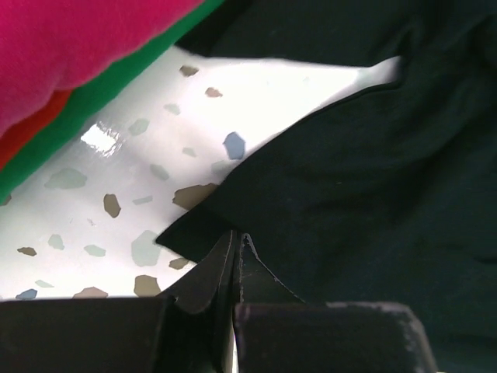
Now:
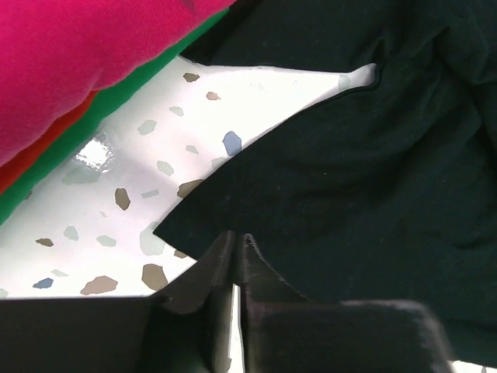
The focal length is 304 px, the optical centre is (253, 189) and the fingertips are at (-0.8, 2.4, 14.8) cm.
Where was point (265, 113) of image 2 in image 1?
[273, 114]
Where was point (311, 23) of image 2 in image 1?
[328, 10]
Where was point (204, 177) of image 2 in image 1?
[203, 183]
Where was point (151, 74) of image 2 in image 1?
[141, 67]
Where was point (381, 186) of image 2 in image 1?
[402, 197]
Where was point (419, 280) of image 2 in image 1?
[436, 296]
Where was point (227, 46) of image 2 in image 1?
[230, 35]
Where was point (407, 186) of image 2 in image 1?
[431, 196]
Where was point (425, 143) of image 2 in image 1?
[452, 148]
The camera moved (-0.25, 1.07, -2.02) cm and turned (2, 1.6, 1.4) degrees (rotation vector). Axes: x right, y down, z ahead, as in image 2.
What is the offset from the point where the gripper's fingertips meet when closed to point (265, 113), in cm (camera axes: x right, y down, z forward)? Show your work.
Same point in image 1: (273, 114)
Lens distortion: small, but there's too little parallax to triangulate reliably
Estimated depth ≈ 19.2 cm
Right of the camera = (x − centre x) × depth / focal length = (265 − 253) × 19.2 / 304 = 0.8 cm
Down from the camera = (y − centre y) × depth / focal length = (113 − 189) × 19.2 / 304 = -4.8 cm
Offset = (right, down, depth) − fingertips = (0.8, -4.8, 19.2) − (-0.8, 2.4, 14.8) = (1.6, -7.2, 4.4) cm
Between the fingers? no
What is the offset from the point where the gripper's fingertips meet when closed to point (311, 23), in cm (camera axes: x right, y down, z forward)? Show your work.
Same point in image 1: (328, 10)
Lens distortion: small
Corrected for the turn = (328, 10) rotated by (-2, -1.6, -1.4) degrees = (314, 23)
Shift in x = 314 − 311 = 3 px, too small to triangulate
Estimated depth ≈ 17.5 cm
Right of the camera = (x − centre x) × depth / focal length = (311 − 253) × 17.5 / 304 = 3.3 cm
Down from the camera = (y − centre y) × depth / focal length = (23 − 189) × 17.5 / 304 = -9.6 cm
Offset = (right, down, depth) − fingertips = (3.3, -9.6, 17.5) − (-0.8, 2.4, 14.8) = (4.1, -12.0, 2.7) cm
Between the fingers? no
